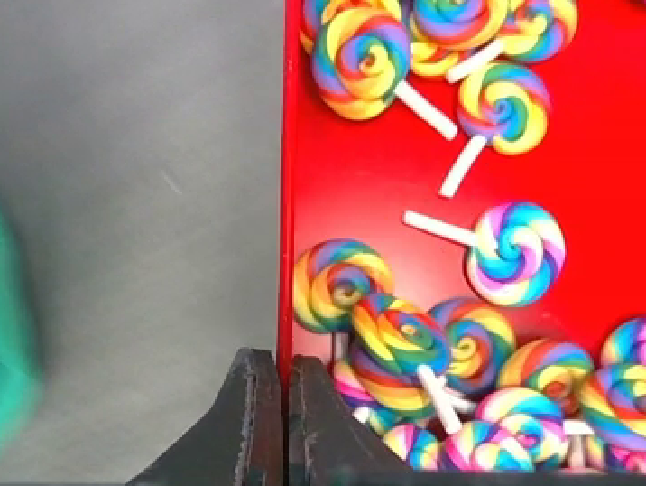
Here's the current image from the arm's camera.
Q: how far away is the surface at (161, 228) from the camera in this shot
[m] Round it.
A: 0.27 m
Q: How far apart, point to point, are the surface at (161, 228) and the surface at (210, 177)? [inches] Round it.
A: 1 in
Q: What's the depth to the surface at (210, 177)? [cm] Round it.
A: 27 cm
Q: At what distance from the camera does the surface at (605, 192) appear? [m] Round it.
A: 0.20 m
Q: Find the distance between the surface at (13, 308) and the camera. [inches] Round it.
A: 10 in
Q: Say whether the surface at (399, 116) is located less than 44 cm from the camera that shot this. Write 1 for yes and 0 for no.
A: 1
